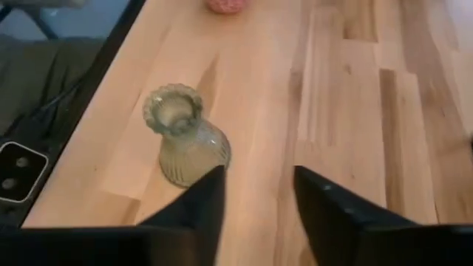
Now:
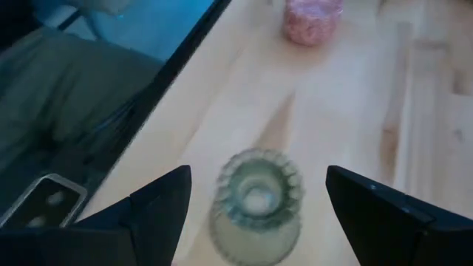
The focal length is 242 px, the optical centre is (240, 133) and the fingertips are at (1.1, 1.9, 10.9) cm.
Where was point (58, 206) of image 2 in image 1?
[28, 169]
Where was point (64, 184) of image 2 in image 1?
[29, 150]
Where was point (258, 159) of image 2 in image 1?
[172, 92]
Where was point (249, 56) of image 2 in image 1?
[178, 29]
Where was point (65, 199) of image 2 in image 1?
[31, 164]
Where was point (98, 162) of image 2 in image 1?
[56, 135]
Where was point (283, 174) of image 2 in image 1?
[192, 99]
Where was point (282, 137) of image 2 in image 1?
[213, 88]
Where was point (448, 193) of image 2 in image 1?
[341, 116]
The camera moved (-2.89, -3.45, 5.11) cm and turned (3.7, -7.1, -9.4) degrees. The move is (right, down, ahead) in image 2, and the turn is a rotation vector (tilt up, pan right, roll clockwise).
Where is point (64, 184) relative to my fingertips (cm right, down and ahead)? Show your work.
Match in image 1: (29, 150)
Lens distortion: small
Without the rotation = (29, 150) rotated by (-3.7, 7.1, 9.4) degrees = (75, 134)
Disparity in y = 134 − 184 = -50 px
Pixels from centre = 134 − 133 = 1 px
Depth = (focal length × move down − pixels from centre × move ahead) ÷ disparity = (242 × (-3.45) − 1 × 5.11) ÷ (-50) = (-834.9 − 5.11) ÷ (-50) = -840.01 ÷ (-50) = 16.8 cm
Right of the camera ≈ -12.4 cm
Down from the camera ≈ 3.6 cm
Offset = (right, down, depth) − fingertips = (-12.4, 3.6, 16.8) − (1.1, 1.9, 10.9) = (-13.5, 1.7, 5.9) cm
Would closing now pinch that exact spot? no
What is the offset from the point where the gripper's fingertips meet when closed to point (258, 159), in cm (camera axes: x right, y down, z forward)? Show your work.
Match in image 1: (172, 92)
Lens distortion: small
Without the rotation = (172, 92) rotated by (-3.7, 7.1, 9.4) degrees = (210, 101)
Disparity in y = 101 − 159 = -58 px
Pixels from centre = 101 − 133 = -32 px
Depth = (focal length × move down − pixels from centre × move ahead) ÷ disparity = (242 × (-3.45) − (-32) × 5.11) ÷ (-58) = (-834.9 − (-163.52)) ÷ (-58) = -671.38 ÷ (-58) = 11.6 cm
Right of the camera = (x − centre x) × depth ÷ focal length = (258 − 240) × 11.6 ÷ 242 = 0.9 cm
Down from the camera = (y − centre y) × depth ÷ focal length = (159 − 133) × 11.6 ÷ 242 = 1.2 cm
Offset = (right, down, depth) − fingertips = (0.9, 1.2, 11.6) − (1.1, 1.9, 10.9) = (-0.2, -0.7, 0.7) cm
Would closing now pinch that exact spot? maybe
